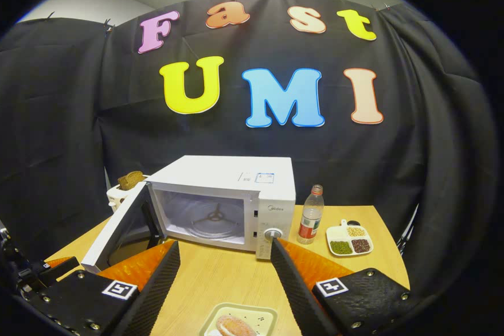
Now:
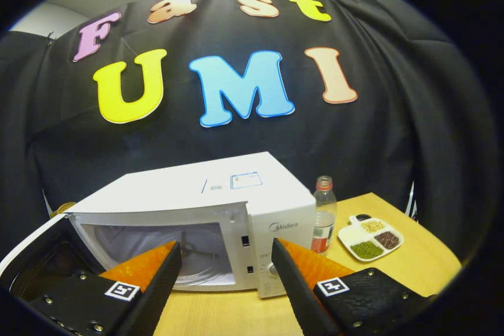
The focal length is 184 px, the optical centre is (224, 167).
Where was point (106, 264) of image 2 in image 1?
[162, 220]
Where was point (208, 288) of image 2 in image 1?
[225, 245]
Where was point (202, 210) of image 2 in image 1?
[235, 192]
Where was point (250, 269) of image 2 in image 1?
[255, 234]
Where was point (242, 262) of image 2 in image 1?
[251, 228]
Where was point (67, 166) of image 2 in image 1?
[130, 142]
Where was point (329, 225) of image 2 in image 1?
[316, 219]
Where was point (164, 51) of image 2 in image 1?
[221, 59]
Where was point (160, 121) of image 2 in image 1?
[214, 116]
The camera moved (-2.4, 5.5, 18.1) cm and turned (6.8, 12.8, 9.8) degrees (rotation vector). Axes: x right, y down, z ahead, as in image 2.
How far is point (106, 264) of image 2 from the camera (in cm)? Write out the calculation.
In image 1: (162, 220)
Lens distortion: too large to triangulate
Depth by eye ≈ 26.0 cm
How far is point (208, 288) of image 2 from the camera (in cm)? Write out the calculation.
In image 1: (225, 245)
Lens distortion: too large to triangulate
Depth by eye ≈ 26.8 cm
